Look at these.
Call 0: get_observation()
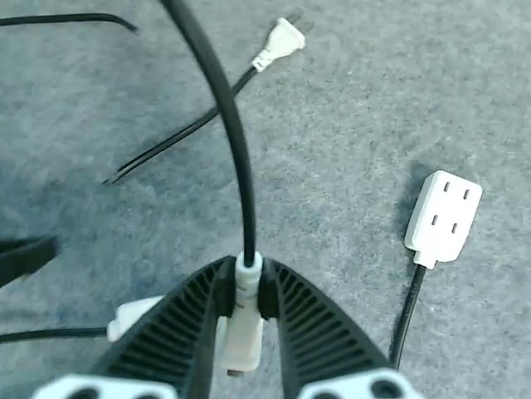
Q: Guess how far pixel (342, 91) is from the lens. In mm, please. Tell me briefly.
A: Roughly 258 mm.
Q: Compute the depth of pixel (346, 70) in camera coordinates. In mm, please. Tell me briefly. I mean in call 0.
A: 261 mm from the camera.
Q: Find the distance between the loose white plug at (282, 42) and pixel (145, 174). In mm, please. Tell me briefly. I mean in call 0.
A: Looks like 131 mm.
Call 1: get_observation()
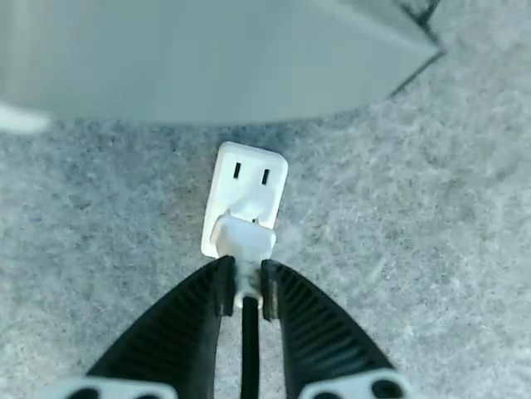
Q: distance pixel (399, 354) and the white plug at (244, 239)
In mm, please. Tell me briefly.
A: approx 122 mm
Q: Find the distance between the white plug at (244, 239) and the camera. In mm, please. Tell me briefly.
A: 141 mm or so.
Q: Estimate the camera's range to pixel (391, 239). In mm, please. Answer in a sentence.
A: The camera is 187 mm from pixel (391, 239).
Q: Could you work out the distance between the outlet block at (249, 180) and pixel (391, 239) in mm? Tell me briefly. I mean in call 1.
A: About 79 mm, straight-line.
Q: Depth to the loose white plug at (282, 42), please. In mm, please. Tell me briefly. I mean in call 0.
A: 263 mm, roughly.
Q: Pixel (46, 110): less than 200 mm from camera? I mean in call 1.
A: Yes
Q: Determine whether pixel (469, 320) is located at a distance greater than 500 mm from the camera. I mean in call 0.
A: No
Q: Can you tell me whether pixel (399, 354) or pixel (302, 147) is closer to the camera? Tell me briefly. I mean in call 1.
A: Pixel (302, 147), I think.
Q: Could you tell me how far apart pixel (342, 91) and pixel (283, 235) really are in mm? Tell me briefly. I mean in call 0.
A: About 108 mm.
